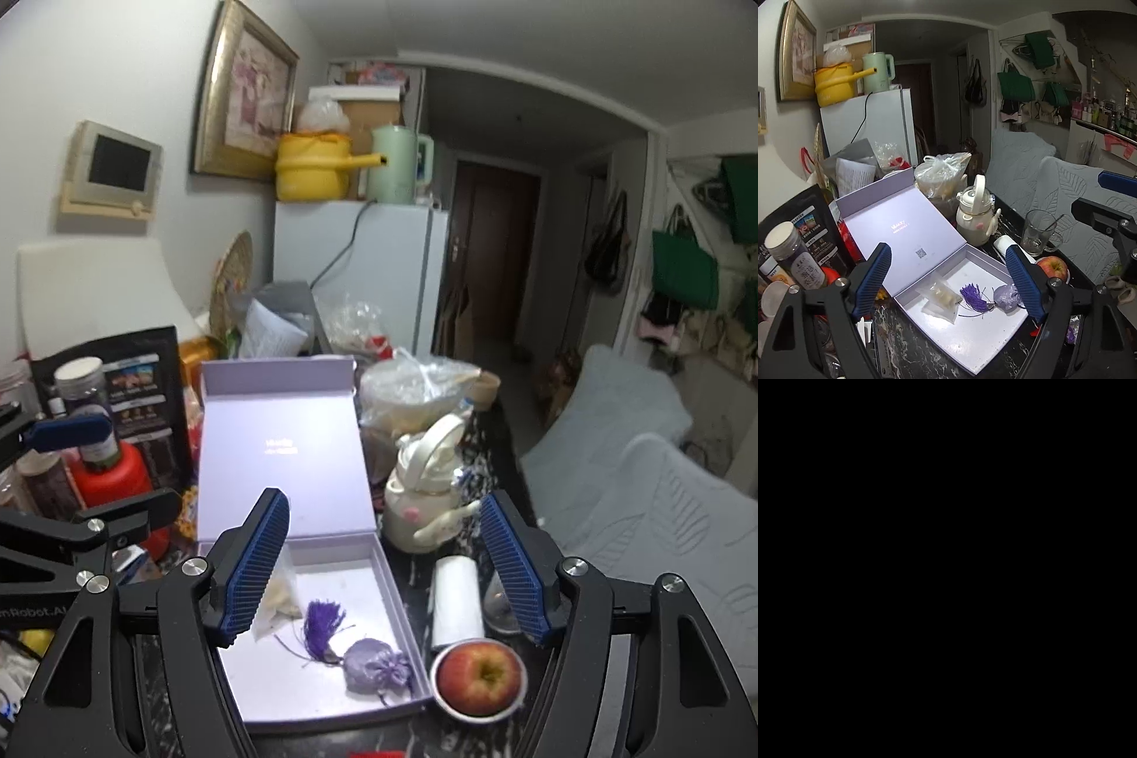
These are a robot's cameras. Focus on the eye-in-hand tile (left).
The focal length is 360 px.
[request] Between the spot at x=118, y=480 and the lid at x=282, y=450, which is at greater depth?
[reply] That would be the lid at x=282, y=450.
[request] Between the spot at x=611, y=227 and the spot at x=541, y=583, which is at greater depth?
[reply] That would be the spot at x=611, y=227.
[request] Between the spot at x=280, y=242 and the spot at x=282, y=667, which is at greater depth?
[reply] That would be the spot at x=280, y=242.
